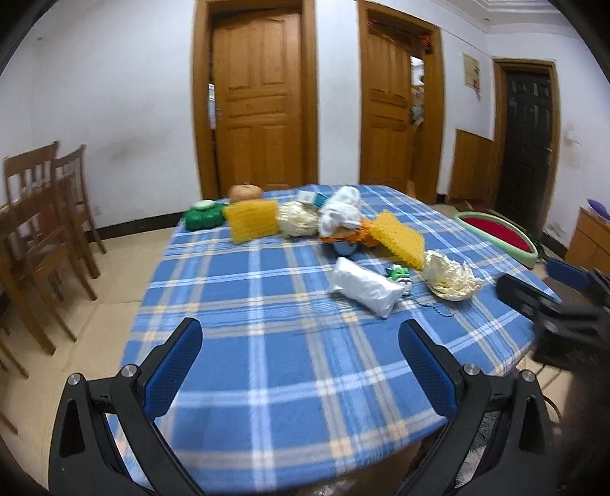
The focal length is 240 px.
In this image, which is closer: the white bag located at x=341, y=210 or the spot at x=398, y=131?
That would be the white bag located at x=341, y=210.

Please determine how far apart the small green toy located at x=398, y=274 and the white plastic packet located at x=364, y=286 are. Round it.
Roughly 0.06m in a straight line.

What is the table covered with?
A blue and white plaid cloth

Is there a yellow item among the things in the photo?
Yes, there are yellow items in the photo.

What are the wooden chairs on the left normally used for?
Sitting on

